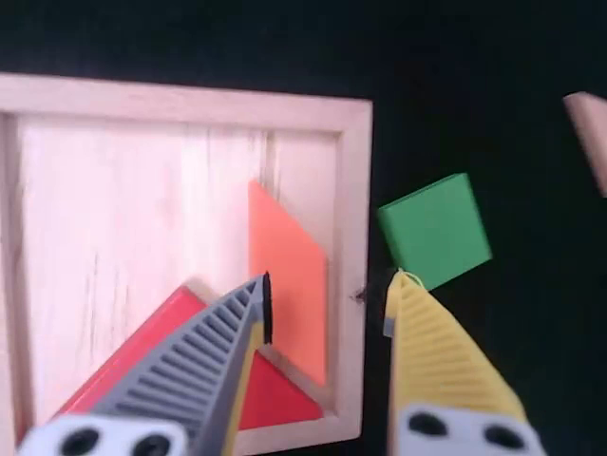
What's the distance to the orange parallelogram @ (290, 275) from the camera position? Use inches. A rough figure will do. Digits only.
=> 6
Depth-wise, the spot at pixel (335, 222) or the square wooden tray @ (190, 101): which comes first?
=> square wooden tray @ (190, 101)
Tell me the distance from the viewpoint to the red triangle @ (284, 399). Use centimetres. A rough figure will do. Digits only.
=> 15
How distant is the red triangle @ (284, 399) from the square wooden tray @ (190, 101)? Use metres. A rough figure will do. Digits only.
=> 0.11
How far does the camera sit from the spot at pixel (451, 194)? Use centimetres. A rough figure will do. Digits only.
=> 16
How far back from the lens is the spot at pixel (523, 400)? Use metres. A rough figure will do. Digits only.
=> 0.19
